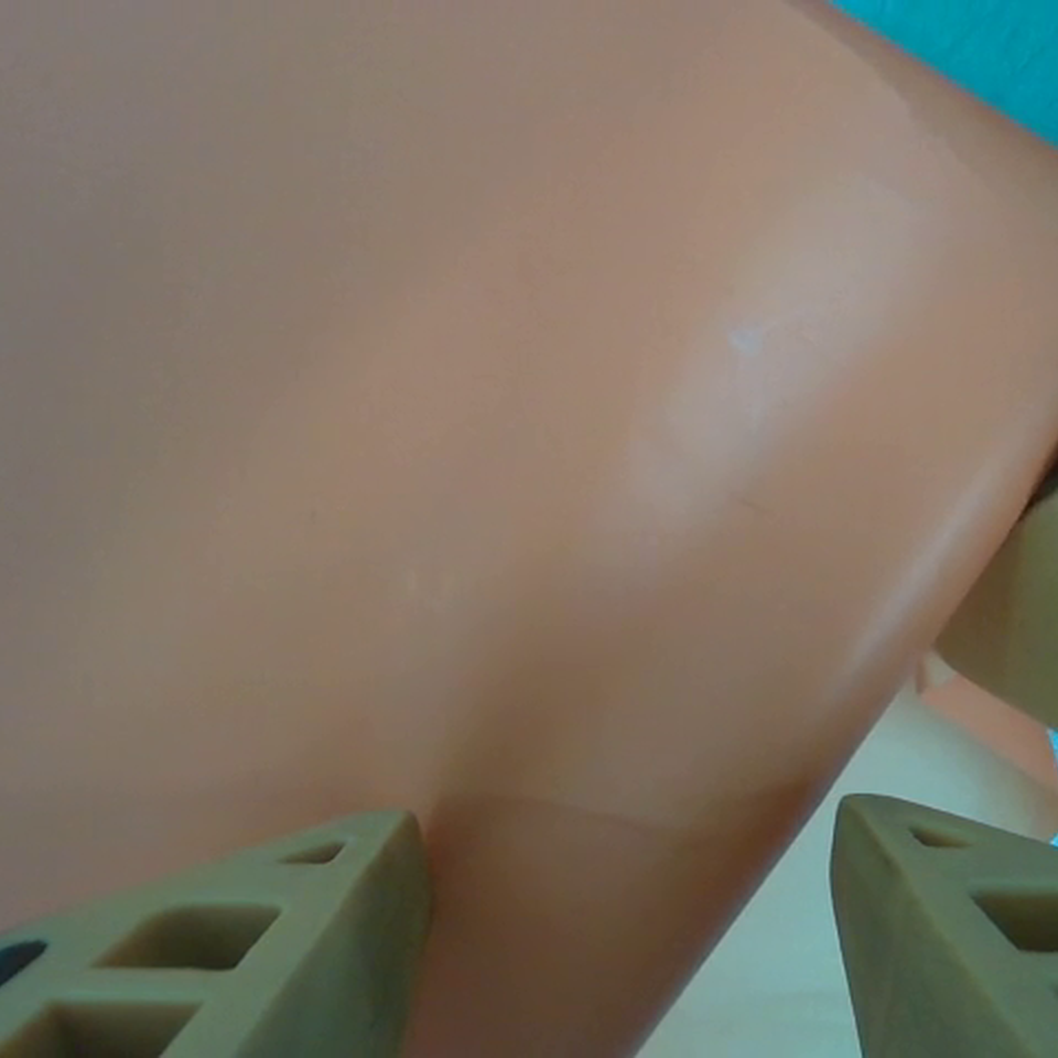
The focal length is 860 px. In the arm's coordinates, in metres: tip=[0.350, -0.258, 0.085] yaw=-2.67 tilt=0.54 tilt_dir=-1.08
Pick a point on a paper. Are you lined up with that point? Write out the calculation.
Paper: pixel (470, 441)
Where the gripper would land: (620, 837)
Gap right in the picture: about -0.016 m
Gap up in the picture: about 0.043 m
Picture right, in the arm's axes = (cos(yaw), sin(yaw)) = (cos(-2.67), sin(-2.67)) = (-0.891, -0.454)
Picture up, in the arm's axes = (-sin(yaw), cos(yaw)) = (0.454, -0.891)
Move = gap right * picture right + gap up * picture up = -0.016 * (-0.891, -0.454) + 0.043 * (0.454, -0.891) = (0.034, -0.031) m
New position = tip + move = (0.350, -0.258) + (0.034, -0.031) = (0.384, -0.289) m
Length of the move = sqrt(0.034^2 + (-0.031)^2) = 0.046 m
Lined up (within 0.02 m)? 0.046 >= 0.02, so no
